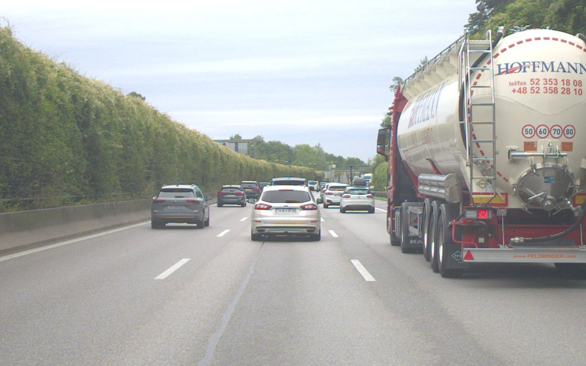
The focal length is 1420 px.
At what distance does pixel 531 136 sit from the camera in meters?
19.3

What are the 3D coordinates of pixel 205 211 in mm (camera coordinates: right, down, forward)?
(-2773, 895, 45245)

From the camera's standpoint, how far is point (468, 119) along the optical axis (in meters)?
20.7

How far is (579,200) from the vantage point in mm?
19354

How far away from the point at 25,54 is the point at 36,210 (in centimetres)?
365

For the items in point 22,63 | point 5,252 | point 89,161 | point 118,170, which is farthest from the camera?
point 118,170

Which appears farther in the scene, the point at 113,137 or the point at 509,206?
the point at 113,137

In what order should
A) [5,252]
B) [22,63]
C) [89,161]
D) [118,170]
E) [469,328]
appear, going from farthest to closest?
[118,170] → [89,161] → [22,63] → [5,252] → [469,328]

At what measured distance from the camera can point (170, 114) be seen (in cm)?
6980

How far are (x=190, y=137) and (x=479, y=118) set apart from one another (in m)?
59.1

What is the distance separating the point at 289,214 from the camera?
116ft

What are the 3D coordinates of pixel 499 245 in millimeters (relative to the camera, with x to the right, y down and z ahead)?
(2893, 869, 19837)

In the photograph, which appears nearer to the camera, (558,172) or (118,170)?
(558,172)

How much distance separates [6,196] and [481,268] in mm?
15245

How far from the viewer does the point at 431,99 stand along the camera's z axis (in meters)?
28.2

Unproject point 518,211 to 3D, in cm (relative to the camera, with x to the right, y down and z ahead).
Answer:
(314, 39, 1973)

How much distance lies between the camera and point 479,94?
1969cm

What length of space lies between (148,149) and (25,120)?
78.7 ft

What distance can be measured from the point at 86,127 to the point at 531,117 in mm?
24430

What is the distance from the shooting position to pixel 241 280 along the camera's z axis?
21617mm

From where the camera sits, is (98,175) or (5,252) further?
(98,175)

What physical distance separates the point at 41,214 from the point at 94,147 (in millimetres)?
10358

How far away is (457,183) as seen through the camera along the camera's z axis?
22308 mm
